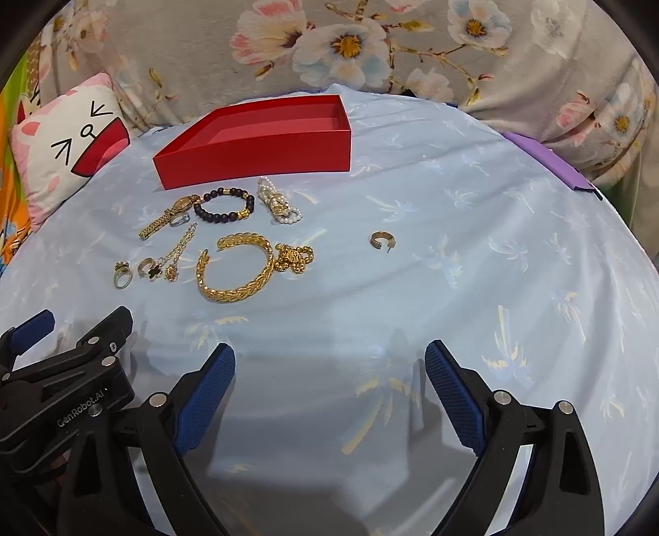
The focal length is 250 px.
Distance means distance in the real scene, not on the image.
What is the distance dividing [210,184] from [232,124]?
245 mm

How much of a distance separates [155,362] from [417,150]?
38.7 centimetres

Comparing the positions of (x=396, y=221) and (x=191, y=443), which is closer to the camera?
(x=191, y=443)

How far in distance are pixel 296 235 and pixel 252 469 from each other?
16.2 centimetres

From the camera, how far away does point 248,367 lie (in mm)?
125

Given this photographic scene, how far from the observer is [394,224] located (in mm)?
204

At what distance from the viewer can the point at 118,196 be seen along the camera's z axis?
27.7 centimetres

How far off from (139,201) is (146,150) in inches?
9.80

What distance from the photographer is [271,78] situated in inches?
18.02

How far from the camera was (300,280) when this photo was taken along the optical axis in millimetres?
165

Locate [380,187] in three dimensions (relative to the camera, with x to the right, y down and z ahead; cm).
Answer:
(5.0, -9.0, 24.4)

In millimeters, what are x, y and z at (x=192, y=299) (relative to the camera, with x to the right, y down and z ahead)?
(-94, 15, 154)

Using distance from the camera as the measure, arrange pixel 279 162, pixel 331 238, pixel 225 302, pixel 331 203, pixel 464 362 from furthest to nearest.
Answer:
pixel 279 162
pixel 331 203
pixel 331 238
pixel 225 302
pixel 464 362

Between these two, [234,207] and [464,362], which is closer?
[464,362]

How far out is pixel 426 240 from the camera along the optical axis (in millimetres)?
189

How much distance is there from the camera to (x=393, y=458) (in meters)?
0.093

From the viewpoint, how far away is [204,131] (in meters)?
0.353
